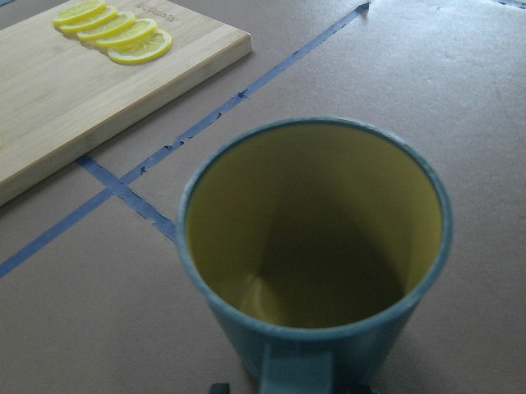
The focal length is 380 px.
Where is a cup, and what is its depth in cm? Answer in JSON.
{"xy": [331, 301], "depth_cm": 19.0}
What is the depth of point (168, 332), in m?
0.19
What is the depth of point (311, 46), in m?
0.36
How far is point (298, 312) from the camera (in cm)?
19.0
